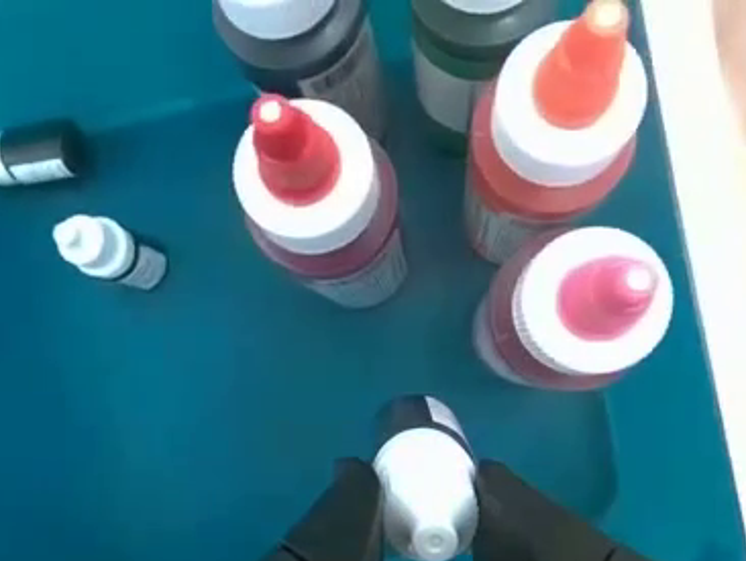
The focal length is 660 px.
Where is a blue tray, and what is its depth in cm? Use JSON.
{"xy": [35, 441], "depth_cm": 24.0}
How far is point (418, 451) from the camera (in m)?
0.104
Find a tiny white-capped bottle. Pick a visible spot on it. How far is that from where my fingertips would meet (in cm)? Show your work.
Where the fingertips would meet: pixel (424, 483), depth ≈ 10.9 cm
Tiny white-capped bottle: pixel (98, 247), depth ≈ 19.0 cm
Ahead = object depth - fingertip depth = 19.0 - 10.9 = 8.1 cm
Right of the fingertips ≈ -8.6 cm
Down from the fingertips ≈ -5.4 cm
Total distance = √(ahead² + right² + down²) = √(8.1² + (-8.6)² + (-5.4)²) = 13.0 cm
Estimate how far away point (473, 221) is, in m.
0.186
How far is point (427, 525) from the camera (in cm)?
9.5
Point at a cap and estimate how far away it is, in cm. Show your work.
Pixel: (577, 74)
Edge pixels: (559, 41), (619, 87)
Size in the image = √((619 - 559)² + (87 - 41)²) = 76 px
Physical size ≈ 1.3 cm
Depth = focal length · physical size / size in the image = 660 · 1.3 / 76 = 11.3 cm
